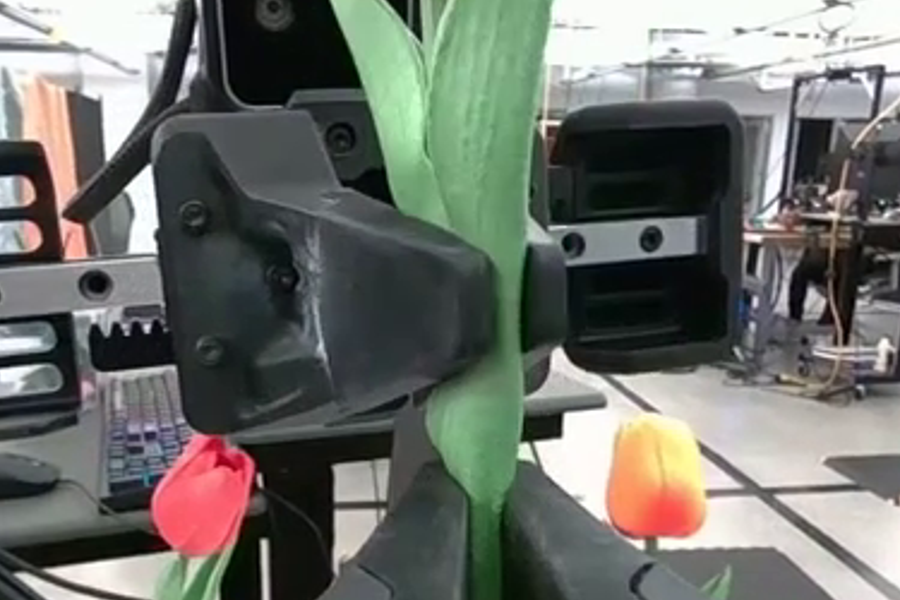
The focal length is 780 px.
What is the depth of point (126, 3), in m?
4.482
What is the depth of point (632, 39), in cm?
470.5
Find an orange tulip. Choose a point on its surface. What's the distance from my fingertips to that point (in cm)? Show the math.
Where the fingertips would meet: pixel (478, 497), depth ≈ 10.9 cm
Orange tulip: pixel (658, 505), depth ≈ 26.9 cm
Ahead = object depth - fingertip depth = 26.9 - 10.9 = 16.0 cm
Right of the fingertips ≈ 7.9 cm
Down from the fingertips ≈ 3.0 cm
Straight-line distance = sqrt(ahead^2 + right^2 + down^2) = sqrt(16.0^2 + 7.9^2 + 3.0^2) = 18.1 cm
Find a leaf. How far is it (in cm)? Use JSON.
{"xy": [166, 591], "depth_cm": 28.5}
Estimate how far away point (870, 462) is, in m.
3.413
